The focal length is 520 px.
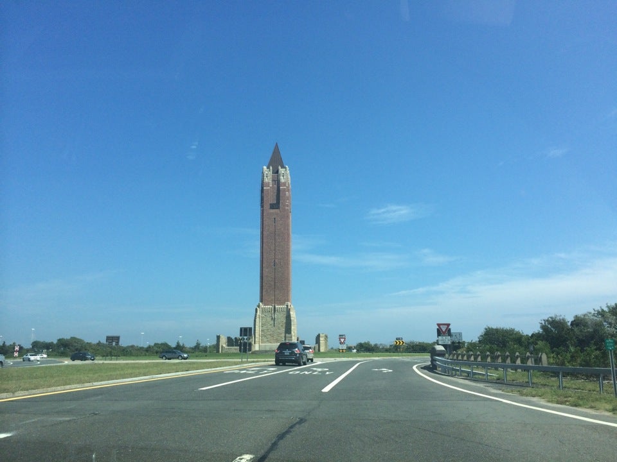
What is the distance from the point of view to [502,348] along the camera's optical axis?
183 ft

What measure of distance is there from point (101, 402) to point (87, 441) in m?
5.55

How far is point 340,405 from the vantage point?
12938 millimetres

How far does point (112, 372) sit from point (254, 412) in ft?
57.8

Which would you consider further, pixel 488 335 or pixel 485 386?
pixel 488 335

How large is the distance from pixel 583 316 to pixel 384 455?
48.7 metres

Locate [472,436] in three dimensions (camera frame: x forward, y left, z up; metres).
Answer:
(8.73, -2.75, -3.44)

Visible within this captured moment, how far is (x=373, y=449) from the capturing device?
25.2 ft

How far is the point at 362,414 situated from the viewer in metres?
11.3

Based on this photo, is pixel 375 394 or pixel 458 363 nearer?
pixel 375 394

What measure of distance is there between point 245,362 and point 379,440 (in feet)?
130

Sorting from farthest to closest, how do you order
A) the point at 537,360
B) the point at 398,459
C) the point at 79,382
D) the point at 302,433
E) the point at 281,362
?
the point at 281,362 → the point at 537,360 → the point at 79,382 → the point at 302,433 → the point at 398,459

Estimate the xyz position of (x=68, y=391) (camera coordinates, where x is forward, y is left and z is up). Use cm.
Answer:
(1606, 739, -496)

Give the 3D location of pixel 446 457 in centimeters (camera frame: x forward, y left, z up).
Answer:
(718, -190, -312)

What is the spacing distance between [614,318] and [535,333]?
1283 centimetres

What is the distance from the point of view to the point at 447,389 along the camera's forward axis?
18.0 metres

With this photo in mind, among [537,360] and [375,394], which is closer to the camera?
[375,394]

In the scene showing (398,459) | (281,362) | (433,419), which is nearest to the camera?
(398,459)

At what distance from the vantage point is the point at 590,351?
28953 mm

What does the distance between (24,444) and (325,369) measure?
88.9ft

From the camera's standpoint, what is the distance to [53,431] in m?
8.77

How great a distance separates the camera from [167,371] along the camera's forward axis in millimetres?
27250

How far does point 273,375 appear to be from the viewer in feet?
82.5
